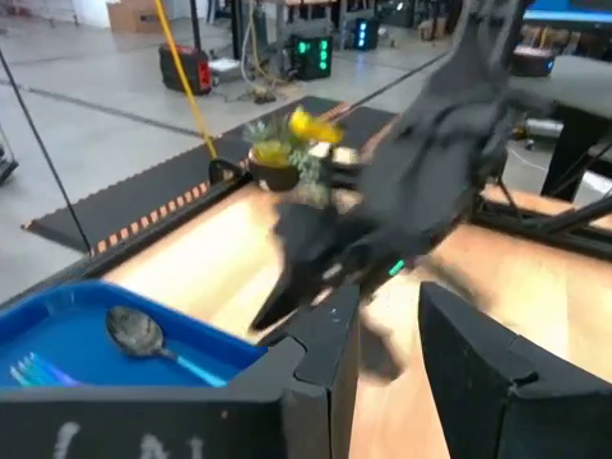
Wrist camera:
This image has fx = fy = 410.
| wrist frame vert delta from the gripper's centerline to the fork (millimeters) | 183 down |
| wrist frame vert delta from the gripper's centerline to the spoon (millimeters) | 177 down |
| gripper lateral delta to the spoon (millimeters) | 228 left |
| hand lateral shift for the fork (millimeters) | 293 left |
| the fork forward offset from fingertips along the tool axis (millimeters) | 200 |
| the spoon depth (millimeters) | 409 |
